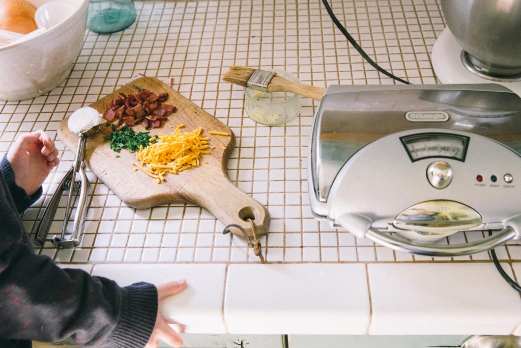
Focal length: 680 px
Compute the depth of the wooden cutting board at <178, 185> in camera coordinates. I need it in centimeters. 97.4 cm
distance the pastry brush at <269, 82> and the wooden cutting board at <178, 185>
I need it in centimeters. 22.1 cm
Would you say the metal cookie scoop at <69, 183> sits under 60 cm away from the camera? no
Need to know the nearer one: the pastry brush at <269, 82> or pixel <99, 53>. the pastry brush at <269, 82>
